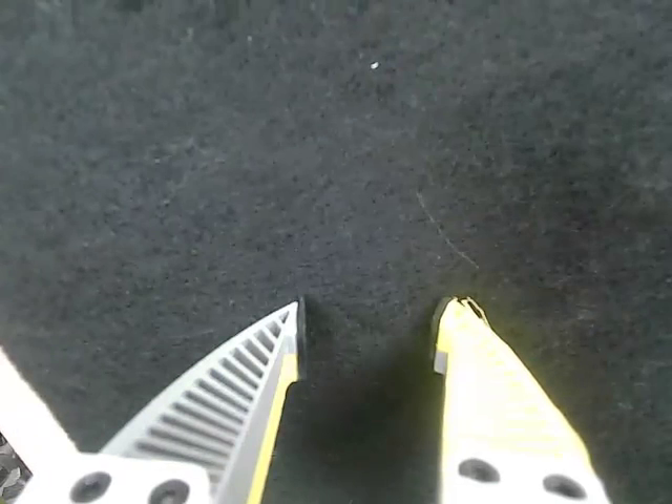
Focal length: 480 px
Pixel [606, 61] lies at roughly 0.119 metres from the camera.
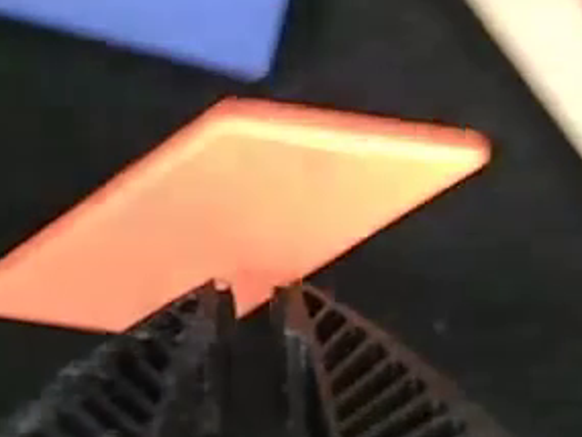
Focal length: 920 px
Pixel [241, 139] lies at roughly 0.119 metres from the camera.
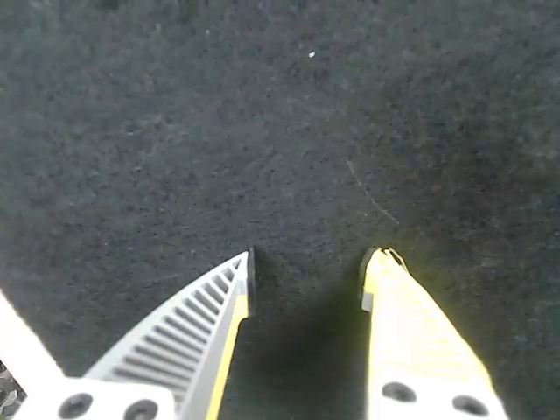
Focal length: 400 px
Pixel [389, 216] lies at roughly 0.137 metres from the camera.
